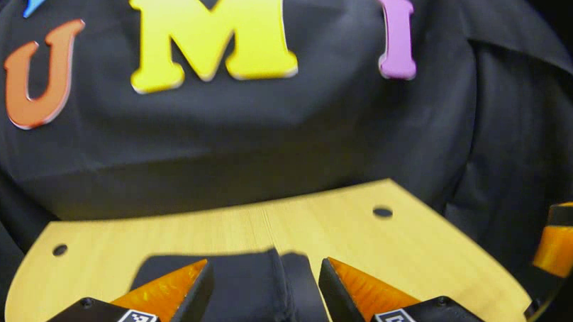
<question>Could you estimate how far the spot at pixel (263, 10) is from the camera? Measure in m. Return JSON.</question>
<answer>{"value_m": 0.428}</answer>
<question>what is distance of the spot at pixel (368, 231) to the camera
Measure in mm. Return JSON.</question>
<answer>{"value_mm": 515}</answer>
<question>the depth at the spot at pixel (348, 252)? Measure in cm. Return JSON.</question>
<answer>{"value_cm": 45.1}</answer>
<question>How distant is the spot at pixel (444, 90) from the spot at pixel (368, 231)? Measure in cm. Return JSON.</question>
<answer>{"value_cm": 63.1}</answer>
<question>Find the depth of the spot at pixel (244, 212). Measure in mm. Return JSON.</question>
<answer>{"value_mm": 606}</answer>
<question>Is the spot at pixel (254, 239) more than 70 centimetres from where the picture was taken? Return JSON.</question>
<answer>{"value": false}</answer>
